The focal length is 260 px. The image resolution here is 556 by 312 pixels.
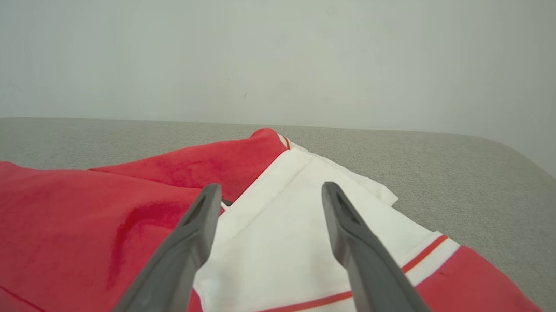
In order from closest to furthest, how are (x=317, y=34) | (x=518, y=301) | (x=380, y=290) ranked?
(x=380, y=290)
(x=518, y=301)
(x=317, y=34)

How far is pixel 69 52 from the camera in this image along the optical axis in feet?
1.834

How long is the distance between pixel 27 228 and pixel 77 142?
0.730ft

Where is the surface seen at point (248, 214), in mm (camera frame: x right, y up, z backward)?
(-20, -40, -167)

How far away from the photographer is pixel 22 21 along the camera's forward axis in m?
0.538

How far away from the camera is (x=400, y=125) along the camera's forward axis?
563 mm

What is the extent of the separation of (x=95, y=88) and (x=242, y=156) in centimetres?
57.1

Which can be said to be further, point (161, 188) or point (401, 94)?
point (401, 94)

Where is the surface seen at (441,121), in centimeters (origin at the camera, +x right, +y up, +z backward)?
(35.1, 7.5, -55.0)

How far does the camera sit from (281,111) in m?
0.575

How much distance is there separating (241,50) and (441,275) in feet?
1.659

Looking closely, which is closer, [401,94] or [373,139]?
[373,139]

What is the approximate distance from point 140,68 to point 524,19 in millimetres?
741

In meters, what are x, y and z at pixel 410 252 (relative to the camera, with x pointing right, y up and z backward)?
(0.081, -0.059, -0.148)

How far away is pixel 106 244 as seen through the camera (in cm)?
15.7

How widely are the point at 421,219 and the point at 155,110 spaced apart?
58.6 centimetres

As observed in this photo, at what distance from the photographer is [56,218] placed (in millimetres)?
168

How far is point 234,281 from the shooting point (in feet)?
0.443

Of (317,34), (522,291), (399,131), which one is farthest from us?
(317,34)

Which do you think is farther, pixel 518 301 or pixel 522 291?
pixel 522 291

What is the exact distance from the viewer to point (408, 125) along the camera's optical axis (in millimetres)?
561

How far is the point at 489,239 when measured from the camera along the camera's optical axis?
0.209m

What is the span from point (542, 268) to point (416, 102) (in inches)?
16.25
